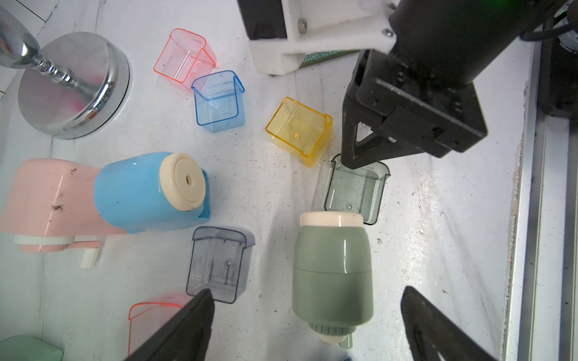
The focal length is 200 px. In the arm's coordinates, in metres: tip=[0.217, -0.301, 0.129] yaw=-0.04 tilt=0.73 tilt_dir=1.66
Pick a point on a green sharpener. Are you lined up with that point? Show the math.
Green sharpener: pixel (333, 271)
Where the gripper would land if lowered vertically: (305, 280)
Gap right in the picture ≈ 0.018 m
Gap up in the picture ≈ 0.006 m
Picture right, in the arm's axes = (cos(yaw), sin(yaw)) = (cos(-0.04), sin(-0.04)) = (0.999, -0.040)
Picture up, in the arm's axes = (-sin(yaw), cos(yaw)) = (0.040, 0.999)
Move = gap right × picture right + gap up × picture up = 0.018 × (0.999, -0.040) + 0.006 × (0.040, 0.999) = (0.018, 0.005) m
Goal = tip + move = (0.217, -0.301) + (0.018, 0.005) = (0.235, -0.296) m
Length of the move = √(0.018² + 0.005²) = 0.019 m
Lined up (within 0.02 m)? 0.019 < 0.02, so yes
